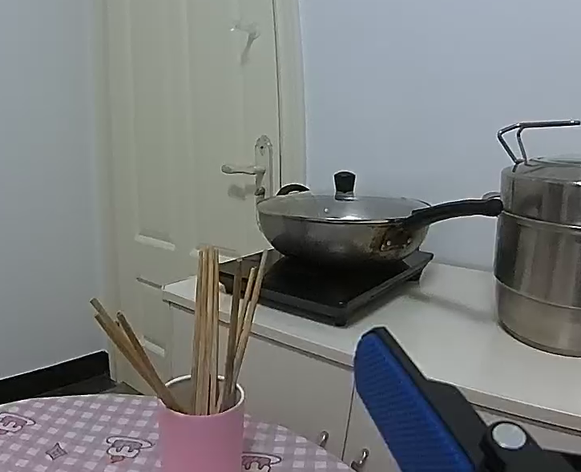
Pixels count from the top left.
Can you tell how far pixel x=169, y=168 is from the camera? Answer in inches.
61.6 inches
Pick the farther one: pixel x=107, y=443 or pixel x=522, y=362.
pixel x=522, y=362
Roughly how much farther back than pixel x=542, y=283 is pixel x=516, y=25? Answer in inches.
10.0 inches
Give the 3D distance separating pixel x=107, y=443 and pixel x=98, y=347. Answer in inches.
63.0 inches
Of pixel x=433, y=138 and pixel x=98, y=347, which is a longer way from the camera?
pixel x=98, y=347
